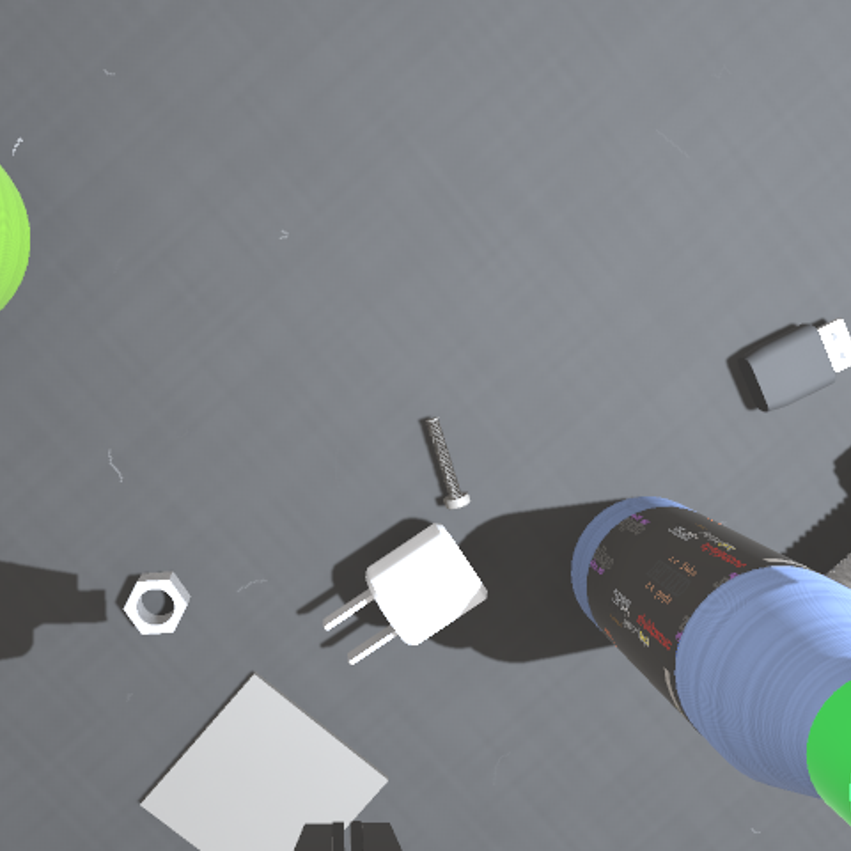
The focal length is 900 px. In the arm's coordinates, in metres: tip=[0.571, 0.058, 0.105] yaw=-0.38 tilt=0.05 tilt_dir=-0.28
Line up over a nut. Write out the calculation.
Nut: pixel (153, 621)
Spot straight below the gripper: (318, 555)
Offset right in the picture ≈ -0.049 m
Offset up in the picture ≈ -0.017 m
Picture right, in the arm's axes = (cos(yaw), sin(yaw)) = (cos(-0.38), sin(-0.38)) = (0.929, -0.371)
Picture up, in the arm's axes = (-sin(yaw), cos(yaw)) = (0.371, 0.929)
Move = offset right × picture right + offset up × picture up = -0.049 × (0.929, -0.371) + (-0.017) × (0.371, 0.929) = (-0.052, 0.002) m
Goal = tip + move = (0.571, 0.058) + (-0.052, 0.002) = (0.519, 0.060) m
Length of the move = √((-0.052)² + 0.002²) = 0.052 m
Lined up before the move (within 0.02 m)? 0.052 ≥ 0.02, so no
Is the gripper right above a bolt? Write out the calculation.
Bolt: pixel (447, 468)
Spot straight below the gripper: (318, 555)
Offset right in the picture ≈ 0.038 m
Offset up in the picture ≈ 0.027 m
Picture right, in the arm's axes = (cos(yaw), sin(yaw)) = (cos(-0.38), sin(-0.38)) = (0.929, -0.371)
Picture up, in the arm's axes = (-sin(yaw), cos(yaw)) = (0.371, 0.929)
Move = offset right × picture right + offset up × picture up = 0.038 × (0.929, -0.371) + 0.027 × (0.371, 0.929) = (0.045, 0.011) m
Goal = tip + move = (0.571, 0.058) + (0.045, 0.011) = (0.616, 0.069) m
Length of the move = √(0.045² + 0.011²) = 0.046 m
Lined up (within 0.02 m)? 0.046 ≥ 0.02, so no
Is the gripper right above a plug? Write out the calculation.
Plug: pixel (415, 591)
Spot straight below the gripper: (318, 555)
Offset right in the picture ≈ 0.026 m
Offset up in the picture ≈ -0.003 m
Picture right, in the arm's axes = (cos(yaw), sin(yaw)) = (cos(-0.38), sin(-0.38)) = (0.929, -0.371)
Picture up, in the arm's axes = (-sin(yaw), cos(yaw)) = (0.371, 0.929)
Move = offset right × picture right + offset up × picture up = 0.026 × (0.929, -0.371) + (-0.003) × (0.371, 0.929) = (0.023, -0.012) m
Goal = tip + move = (0.571, 0.058) + (0.023, -0.012) = (0.594, 0.046) m
Length of the move = √(0.023² + (-0.012)²) = 0.026 m
Lined up (within 0.02 m)? 0.026 ≥ 0.02, so no
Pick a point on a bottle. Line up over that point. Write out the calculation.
Bottle: pixel (759, 658)
Spot straight below the gripper: (318, 555)
Offset right in the picture ≈ 0.084 m
Offset up in the picture ≈ 0.005 m, ignoring height (the point only appears below the landing spot because of the viewpoint)
Picture right, in the arm's axes = (cos(yaw), sin(yaw)) = (cos(-0.38), sin(-0.38)) = (0.929, -0.371)
Picture up, in the arm's axes = (-sin(yaw), cos(yaw)) = (0.371, 0.929)
Move = offset right × picture right + offset up × picture up = 0.084 × (0.929, -0.371) + 0.005 × (0.371, 0.929) = (0.080, -0.027) m
Goal = tip + move = (0.571, 0.058) + (0.080, -0.027) = (0.651, 0.031) m
Length of the move = √(0.080² + (-0.027)²) = 0.084 m
Lined up before the move (within 0.02 m)? 0.084 ≥ 0.02, so no
